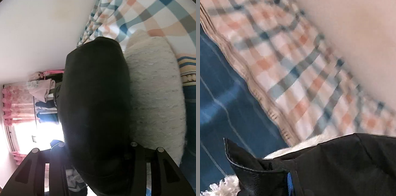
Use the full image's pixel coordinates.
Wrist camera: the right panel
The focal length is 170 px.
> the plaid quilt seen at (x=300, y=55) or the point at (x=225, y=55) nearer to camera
The point at (x=225, y=55) is in front.
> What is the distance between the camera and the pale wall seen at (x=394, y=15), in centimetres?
Approximately 64.3 centimetres.
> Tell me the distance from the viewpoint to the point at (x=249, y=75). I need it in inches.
Estimated at 15.5 inches.
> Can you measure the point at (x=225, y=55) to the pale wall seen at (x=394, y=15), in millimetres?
The distance is about 767 millimetres.
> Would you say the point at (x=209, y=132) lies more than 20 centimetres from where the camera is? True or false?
True
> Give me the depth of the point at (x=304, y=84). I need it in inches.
The camera is 20.8 inches from the point at (x=304, y=84).
